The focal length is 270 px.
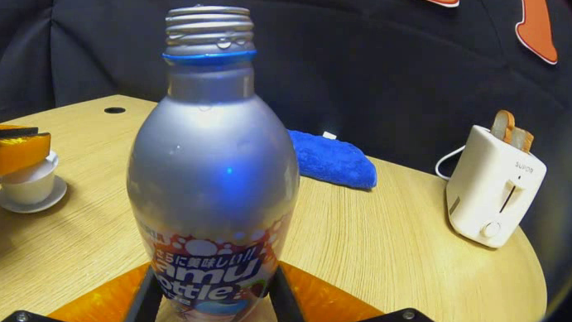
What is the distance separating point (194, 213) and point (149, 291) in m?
0.074

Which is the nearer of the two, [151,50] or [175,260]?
[175,260]

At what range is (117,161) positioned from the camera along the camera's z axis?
1.123 feet

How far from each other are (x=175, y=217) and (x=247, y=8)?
0.517 m

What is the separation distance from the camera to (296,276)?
0.436ft

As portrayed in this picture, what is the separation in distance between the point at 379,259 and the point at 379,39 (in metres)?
0.397

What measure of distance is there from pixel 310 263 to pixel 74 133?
498mm

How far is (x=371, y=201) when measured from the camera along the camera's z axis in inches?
15.24

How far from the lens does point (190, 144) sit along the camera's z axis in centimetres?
7.1

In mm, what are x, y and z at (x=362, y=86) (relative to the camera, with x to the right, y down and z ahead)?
(153, -155, 477)

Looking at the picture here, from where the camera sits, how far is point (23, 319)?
0.041 m

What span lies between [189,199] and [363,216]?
12.40 inches

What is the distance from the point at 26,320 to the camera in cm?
4.1

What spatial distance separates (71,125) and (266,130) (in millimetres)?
576

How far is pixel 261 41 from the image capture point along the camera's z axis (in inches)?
18.93

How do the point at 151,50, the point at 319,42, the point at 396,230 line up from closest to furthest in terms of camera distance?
the point at 396,230 < the point at 319,42 < the point at 151,50

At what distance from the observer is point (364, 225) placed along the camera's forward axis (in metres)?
0.326

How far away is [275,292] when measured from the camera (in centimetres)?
12.9

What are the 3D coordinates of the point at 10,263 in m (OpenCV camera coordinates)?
(-0.230, 0.112, 0.120)

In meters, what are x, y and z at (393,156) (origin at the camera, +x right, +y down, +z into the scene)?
(0.233, -0.008, 0.538)

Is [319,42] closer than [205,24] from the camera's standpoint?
No

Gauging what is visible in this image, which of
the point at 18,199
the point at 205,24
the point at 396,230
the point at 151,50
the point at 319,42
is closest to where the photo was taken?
the point at 205,24

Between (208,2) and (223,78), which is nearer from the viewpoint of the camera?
(223,78)
